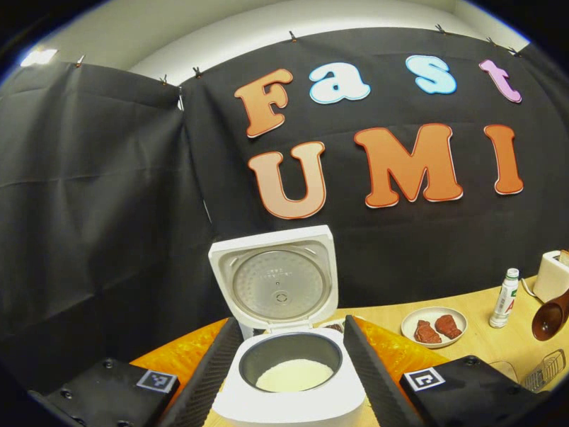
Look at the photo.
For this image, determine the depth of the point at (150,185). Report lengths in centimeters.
78.8
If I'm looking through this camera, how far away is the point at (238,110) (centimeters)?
94.5
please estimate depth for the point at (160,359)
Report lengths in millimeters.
78
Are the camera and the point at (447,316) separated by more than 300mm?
Yes
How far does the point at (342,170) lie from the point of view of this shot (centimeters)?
78.8
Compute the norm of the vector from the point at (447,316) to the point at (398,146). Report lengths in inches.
25.8
